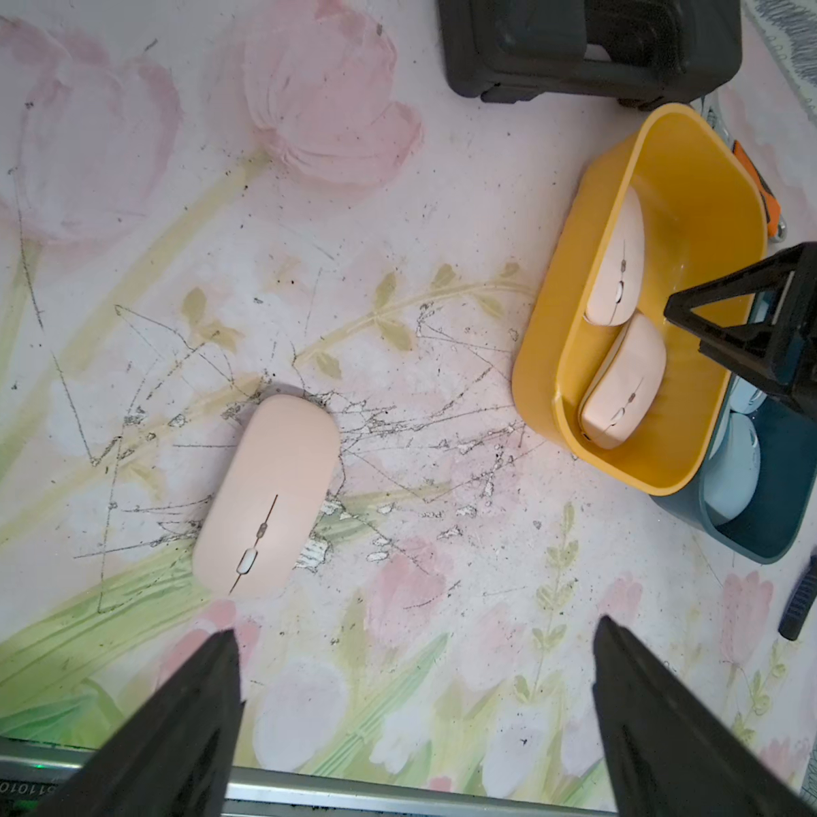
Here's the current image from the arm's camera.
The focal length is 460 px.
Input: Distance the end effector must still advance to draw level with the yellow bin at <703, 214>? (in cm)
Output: Around 34.9 cm to go.
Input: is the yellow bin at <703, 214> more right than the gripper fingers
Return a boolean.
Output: True
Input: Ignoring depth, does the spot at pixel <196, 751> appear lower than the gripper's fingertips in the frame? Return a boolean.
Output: True.
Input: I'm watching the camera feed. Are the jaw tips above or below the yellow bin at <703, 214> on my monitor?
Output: The jaw tips appear below the yellow bin at <703, 214> in the photo.
